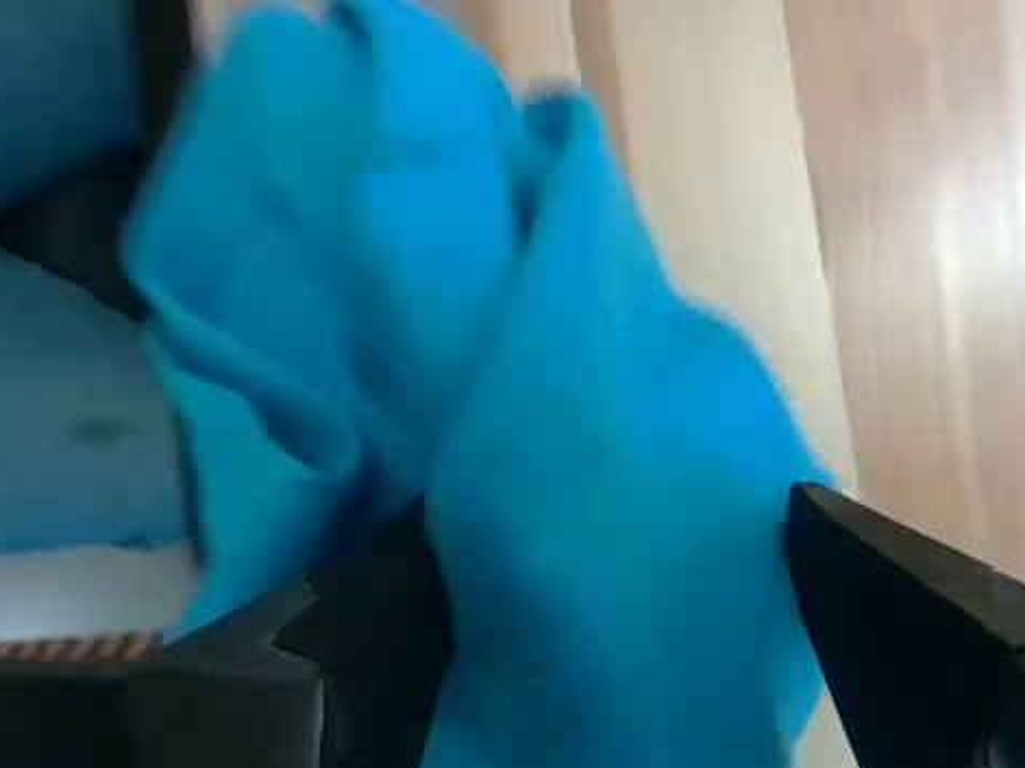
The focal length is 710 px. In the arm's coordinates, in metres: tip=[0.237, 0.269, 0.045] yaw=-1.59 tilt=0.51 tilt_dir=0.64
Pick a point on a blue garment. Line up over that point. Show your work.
Blue garment: pixel (590, 436)
Going straight down, the gripper lands at: (622, 514)
Offset right in the image ≈ 0.000 m
Offset up in the image ≈ 0.012 m
Image right, in the arm's axes = (cos(yaw), sin(yaw)) = (cos(-1.59), sin(-1.59)) = (-0.019, -1.000)
Image up, in the arm's axes = (-sin(yaw), cos(yaw)) = (1.000, -0.019)
Move = offset right · image right + offset up · image up = 0.000 · (-0.019, -1.000) + 0.012 · (1.000, -0.019) = (0.012, 0.000) m
Target = tip + move = (0.237, 0.269) + (0.012, 0.000) = (0.249, 0.269) m
Length of the move = √(0.012² + 0.000²) = 0.012 m
Lined up already (within 0.02 m)? 0.012 < 0.02, so yes
